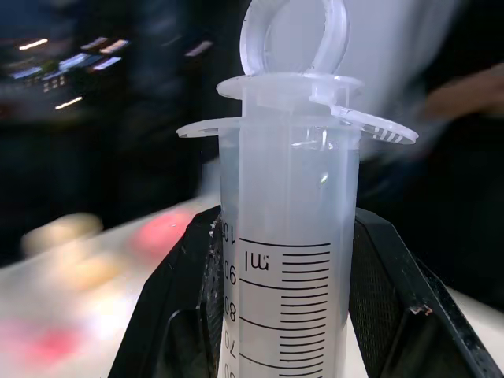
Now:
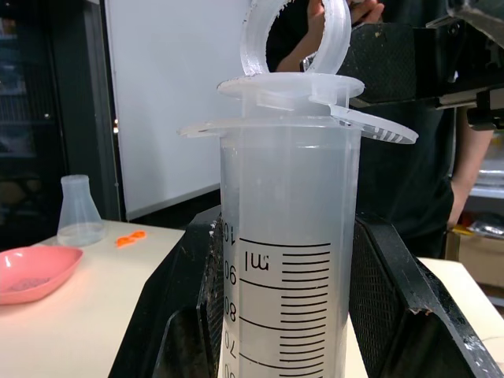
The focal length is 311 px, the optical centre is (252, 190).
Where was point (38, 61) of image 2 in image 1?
[184, 39]
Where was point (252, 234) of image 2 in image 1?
moved
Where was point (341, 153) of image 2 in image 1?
moved
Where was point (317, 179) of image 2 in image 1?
moved
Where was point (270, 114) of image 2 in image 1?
moved
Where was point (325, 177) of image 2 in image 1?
moved
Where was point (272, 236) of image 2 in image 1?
moved
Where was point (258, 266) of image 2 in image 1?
moved
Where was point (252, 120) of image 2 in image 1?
moved
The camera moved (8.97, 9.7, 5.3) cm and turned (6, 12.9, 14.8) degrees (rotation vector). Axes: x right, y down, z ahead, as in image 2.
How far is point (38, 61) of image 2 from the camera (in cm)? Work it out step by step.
In image 1: (184, 39)
Lens distortion: too large to triangulate
Depth by eye ≈ 92.8 cm
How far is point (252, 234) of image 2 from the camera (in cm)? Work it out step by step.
In image 1: it moved, so can't triangulate
Depth by eye ≈ 7.7 cm
